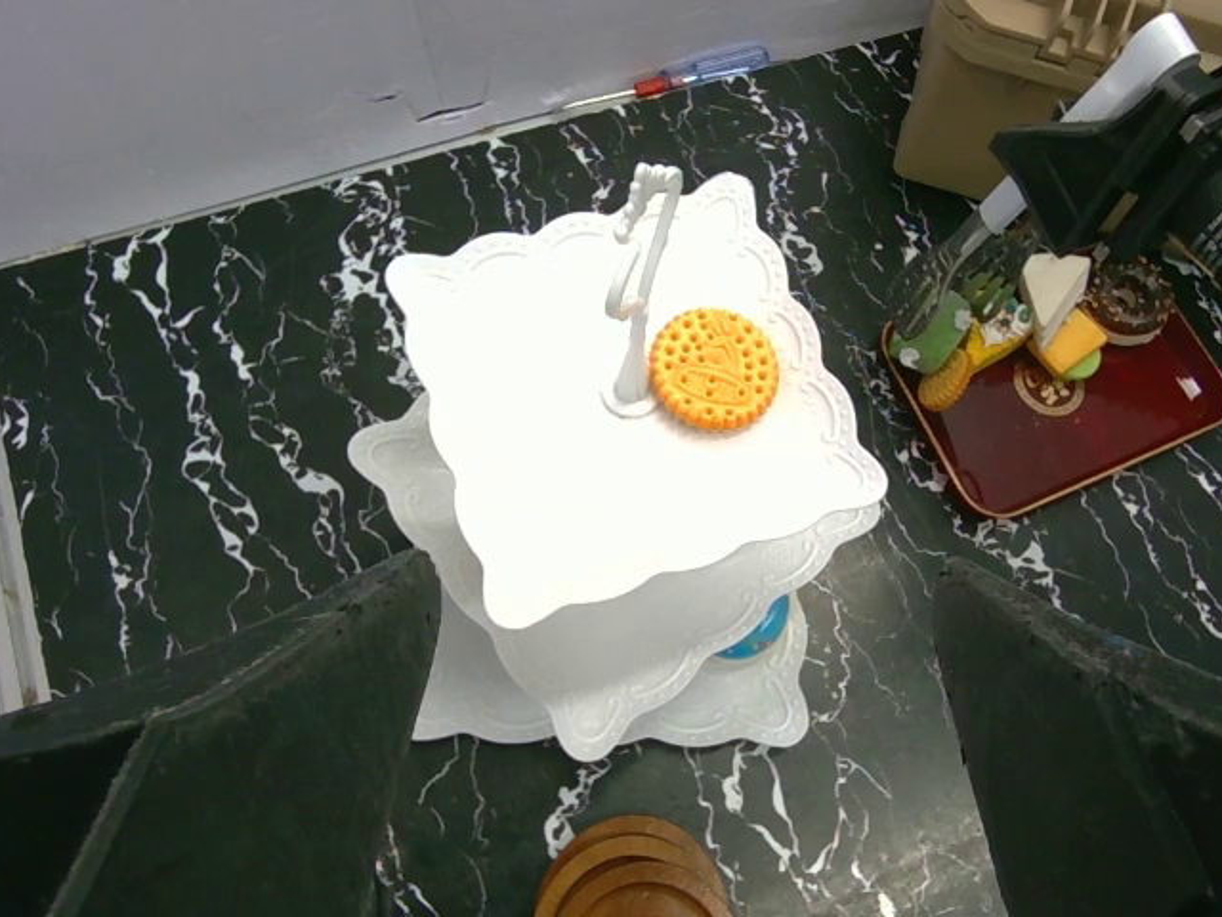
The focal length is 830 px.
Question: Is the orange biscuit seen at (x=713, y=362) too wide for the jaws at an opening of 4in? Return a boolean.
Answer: False

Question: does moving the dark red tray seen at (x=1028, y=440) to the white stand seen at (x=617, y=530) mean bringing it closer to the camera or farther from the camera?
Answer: Closer

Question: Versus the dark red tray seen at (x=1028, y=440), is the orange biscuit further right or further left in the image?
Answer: Left

